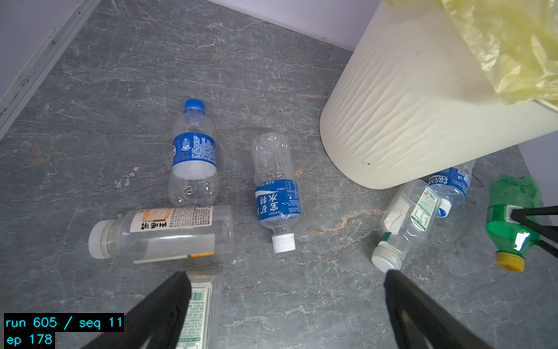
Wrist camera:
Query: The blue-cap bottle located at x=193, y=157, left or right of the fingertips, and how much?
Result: left: 11.4 centimeters
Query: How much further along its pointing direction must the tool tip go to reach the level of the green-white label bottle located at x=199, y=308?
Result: 9.0 centimeters
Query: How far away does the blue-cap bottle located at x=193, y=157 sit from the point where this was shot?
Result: 25.7 centimeters
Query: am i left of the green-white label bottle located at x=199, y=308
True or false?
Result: false
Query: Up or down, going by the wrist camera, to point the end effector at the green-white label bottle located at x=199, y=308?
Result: down
